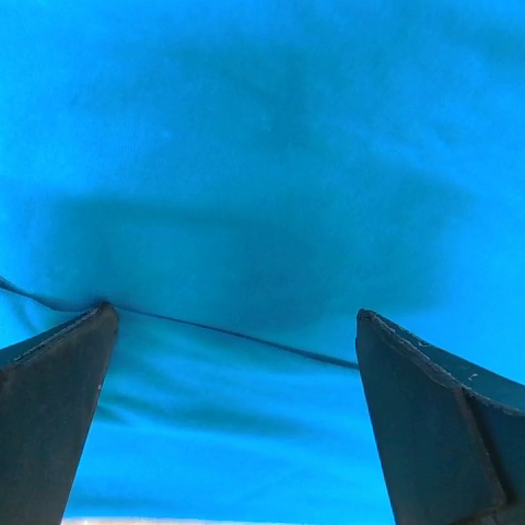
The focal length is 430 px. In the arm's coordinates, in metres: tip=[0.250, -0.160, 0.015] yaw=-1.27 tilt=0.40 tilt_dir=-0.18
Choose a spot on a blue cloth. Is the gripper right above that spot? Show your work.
Blue cloth: pixel (261, 170)
Spot straight below the gripper: (227, 298)
Error right in the picture ≈ 0.012 m
Error up in the picture ≈ 0.049 m
Picture right, in the arm's axes = (cos(yaw), sin(yaw)) = (cos(-1.27), sin(-1.27)) = (0.296, -0.955)
Picture up, in the arm's axes = (-sin(yaw), cos(yaw)) = (0.955, 0.296)
Move = error right * picture right + error up * picture up = 0.012 * (0.296, -0.955) + 0.049 * (0.955, 0.296) = (0.050, 0.003) m
Goal = tip + move = (0.250, -0.160) + (0.050, 0.003) = (0.300, -0.157) m
Distance to move = sqrt(0.050^2 + 0.003^2) = 0.050 m
Lined up (within 0.02 m)? 0.050 >= 0.02, so no
